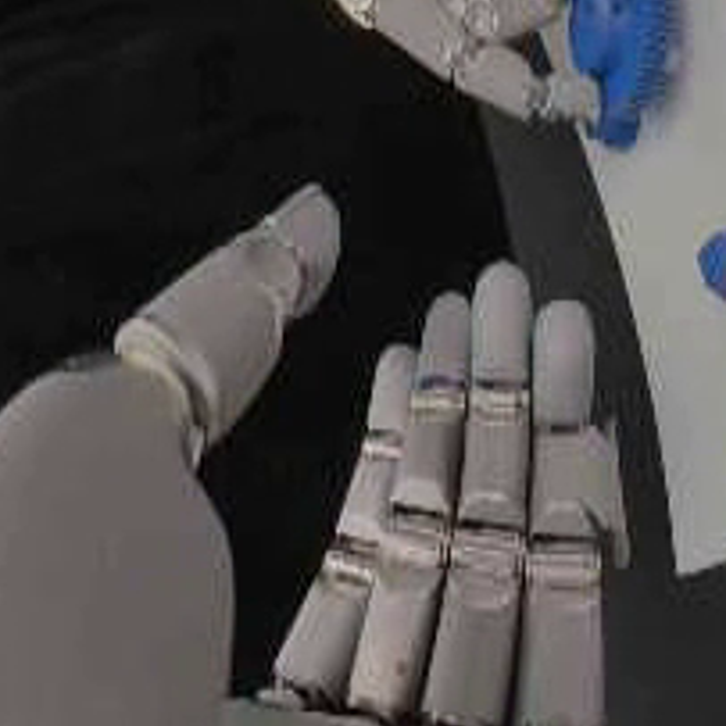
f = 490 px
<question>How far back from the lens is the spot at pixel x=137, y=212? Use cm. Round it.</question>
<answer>89 cm</answer>
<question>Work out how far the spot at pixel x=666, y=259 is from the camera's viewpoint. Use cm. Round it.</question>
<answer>19 cm</answer>
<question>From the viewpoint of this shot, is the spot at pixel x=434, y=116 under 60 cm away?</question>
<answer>no</answer>
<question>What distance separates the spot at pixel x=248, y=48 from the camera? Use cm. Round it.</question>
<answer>106 cm</answer>
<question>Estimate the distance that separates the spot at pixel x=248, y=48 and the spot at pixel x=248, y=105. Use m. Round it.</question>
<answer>0.18 m</answer>
